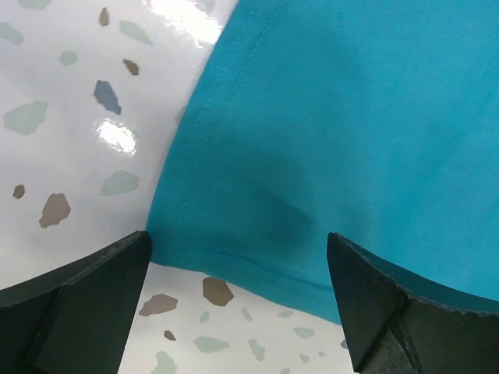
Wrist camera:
left or right the teal fabric seen at 341,116: right
depth reading for the teal fabric seen at 341,116: 0.150m
